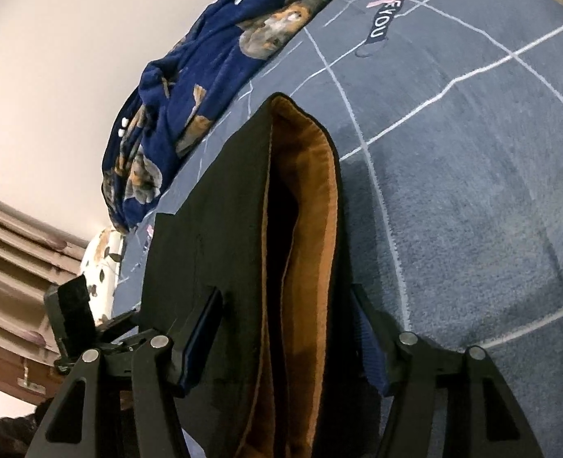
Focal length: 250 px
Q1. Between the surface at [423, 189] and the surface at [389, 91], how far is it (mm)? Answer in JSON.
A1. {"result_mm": 83}

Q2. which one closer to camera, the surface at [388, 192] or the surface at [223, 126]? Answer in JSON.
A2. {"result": "surface at [388, 192]"}

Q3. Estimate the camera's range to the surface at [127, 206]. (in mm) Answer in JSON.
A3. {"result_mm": 591}

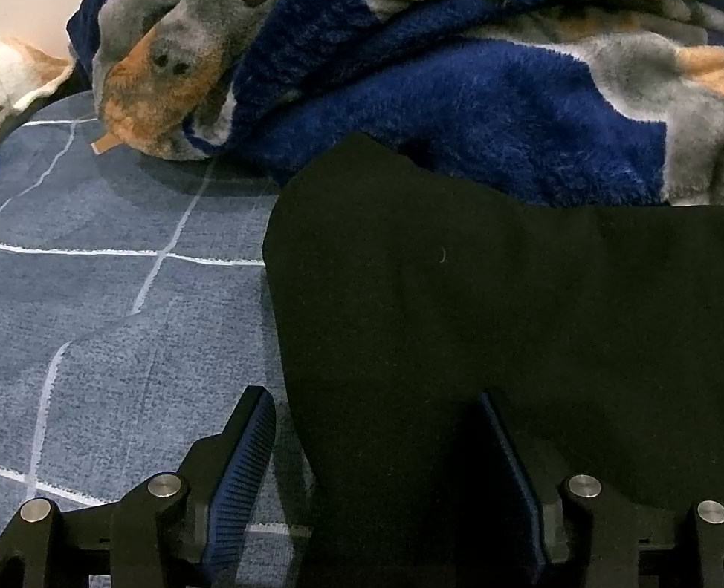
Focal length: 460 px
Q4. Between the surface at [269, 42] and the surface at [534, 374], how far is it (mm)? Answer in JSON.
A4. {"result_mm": 153}

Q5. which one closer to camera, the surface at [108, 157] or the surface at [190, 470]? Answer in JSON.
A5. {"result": "surface at [190, 470]"}

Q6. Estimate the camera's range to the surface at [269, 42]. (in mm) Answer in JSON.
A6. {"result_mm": 158}

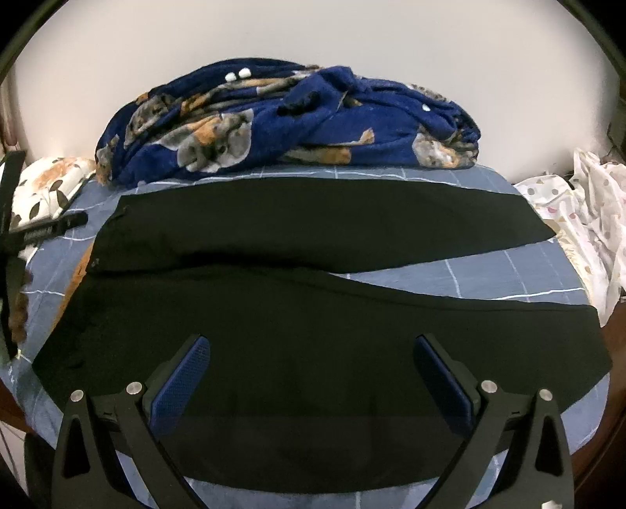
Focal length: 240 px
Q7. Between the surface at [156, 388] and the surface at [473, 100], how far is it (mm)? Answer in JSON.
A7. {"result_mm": 763}

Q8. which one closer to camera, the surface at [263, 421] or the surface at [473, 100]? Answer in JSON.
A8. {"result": "surface at [263, 421]"}

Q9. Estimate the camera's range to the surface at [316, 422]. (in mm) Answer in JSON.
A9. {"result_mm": 149}

